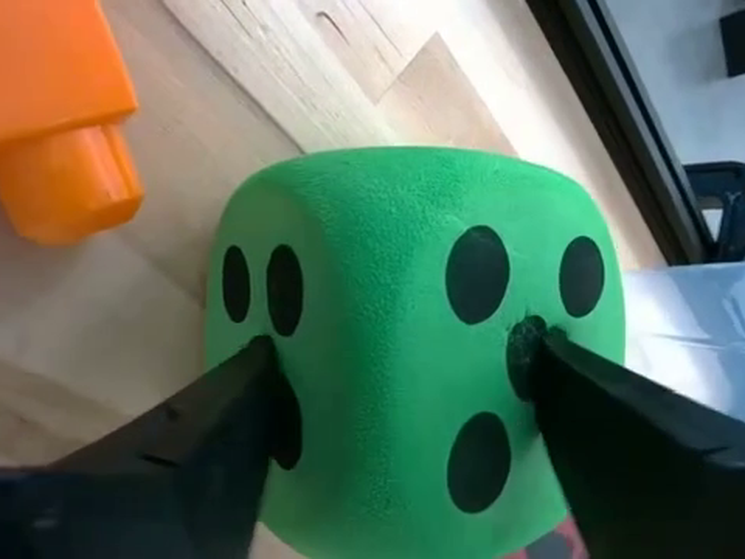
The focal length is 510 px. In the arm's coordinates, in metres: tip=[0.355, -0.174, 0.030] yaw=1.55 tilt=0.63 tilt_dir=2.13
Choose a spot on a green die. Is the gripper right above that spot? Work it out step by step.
Green die: pixel (413, 336)
Where the gripper would land: (414, 362)
Error right in the picture ≈ -0.018 m
Error up in the picture ≈ 0.010 m
Picture right, in the arm's axes = (cos(yaw), sin(yaw)) = (cos(1.55), sin(1.55)) = (0.021, 1.000)
Picture up, in the arm's axes = (-sin(yaw), cos(yaw)) = (-1.000, 0.021)
Move = error right × picture right + error up × picture up = -0.018 × (0.021, 1.000) + 0.010 × (-1.000, 0.021) = (-0.010, -0.018) m
Goal = tip + move = (0.355, -0.174) + (-0.010, -0.018) = (0.345, -0.192) m
Distance to move = √((-0.010)² + (-0.018)²) = 0.021 m
Lined up (within 0.02 m)? 0.021 ≥ 0.02, so no
